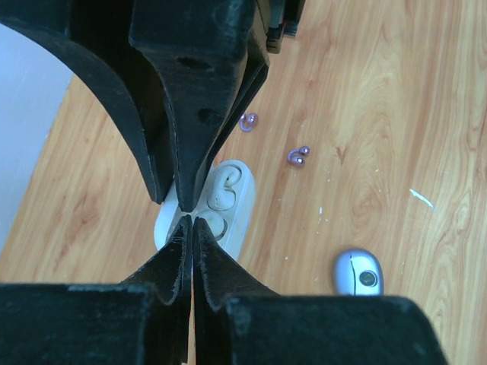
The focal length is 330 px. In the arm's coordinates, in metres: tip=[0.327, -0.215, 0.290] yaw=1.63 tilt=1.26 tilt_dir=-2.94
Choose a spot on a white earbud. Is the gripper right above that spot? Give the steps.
White earbud: pixel (229, 174)
Spot straight below the gripper: (289, 272)
Error right in the image ≈ 0.011 m, ignoring height (the point only appears left of the landing spot because of the viewpoint)
Error up in the image ≈ 0.030 m
Image right, in the arm's axes = (cos(yaw), sin(yaw)) = (cos(1.63), sin(1.63)) = (-0.059, 0.998)
Image up, in the arm's axes = (-sin(yaw), cos(yaw)) = (-0.998, -0.059)
Move = error right × image right + error up × image up = 0.011 × (-0.059, 0.998) + 0.030 × (-0.998, -0.059) = (-0.031, 0.009) m
Goal = tip + move = (0.327, -0.215) + (-0.031, 0.009) = (0.296, -0.206) m
Distance to move = √((-0.031)² + 0.009²) = 0.032 m
Lined up (within 0.02 m)? 0.032 ≥ 0.02, so no
